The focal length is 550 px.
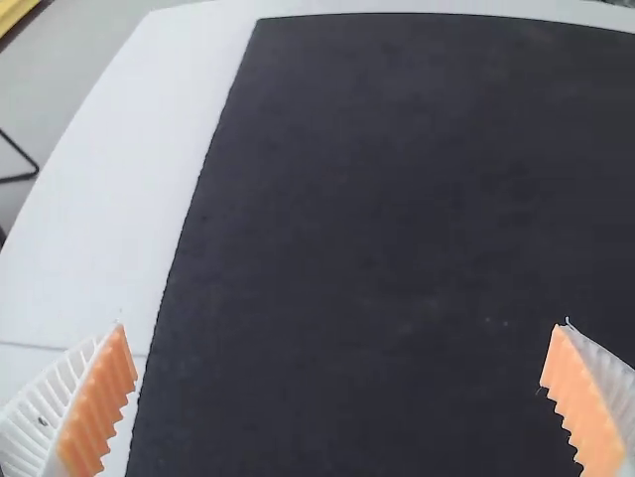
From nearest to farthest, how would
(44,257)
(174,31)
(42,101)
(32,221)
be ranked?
(44,257) < (32,221) < (174,31) < (42,101)

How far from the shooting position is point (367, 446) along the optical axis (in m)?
0.377

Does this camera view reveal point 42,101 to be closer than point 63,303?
No

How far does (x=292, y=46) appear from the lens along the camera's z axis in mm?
772

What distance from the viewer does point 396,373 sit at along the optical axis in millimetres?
416

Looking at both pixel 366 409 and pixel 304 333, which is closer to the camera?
pixel 366 409

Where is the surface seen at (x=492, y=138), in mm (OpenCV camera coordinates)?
(172, -126, 598)

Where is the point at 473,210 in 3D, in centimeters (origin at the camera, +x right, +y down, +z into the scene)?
(12.9, -3.8, 52.6)

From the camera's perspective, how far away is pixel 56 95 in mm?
2154

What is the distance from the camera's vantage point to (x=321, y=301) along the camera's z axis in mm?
465

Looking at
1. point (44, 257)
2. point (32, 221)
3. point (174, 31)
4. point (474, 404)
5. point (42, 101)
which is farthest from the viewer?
point (42, 101)

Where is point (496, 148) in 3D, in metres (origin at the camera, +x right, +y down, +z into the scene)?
(0.173, -0.112, 0.586)

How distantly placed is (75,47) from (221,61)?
2307 mm

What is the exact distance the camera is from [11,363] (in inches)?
17.69

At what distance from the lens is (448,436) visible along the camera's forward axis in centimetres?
37.8

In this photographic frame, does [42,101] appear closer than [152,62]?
No

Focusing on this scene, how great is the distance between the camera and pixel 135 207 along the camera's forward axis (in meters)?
0.573

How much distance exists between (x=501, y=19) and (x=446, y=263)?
21.47 inches

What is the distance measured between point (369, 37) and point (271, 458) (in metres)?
0.625

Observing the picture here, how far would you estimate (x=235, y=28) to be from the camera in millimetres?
849

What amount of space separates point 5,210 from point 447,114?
186.0 cm

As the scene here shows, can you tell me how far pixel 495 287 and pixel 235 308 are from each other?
0.227 metres

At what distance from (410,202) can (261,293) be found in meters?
0.173
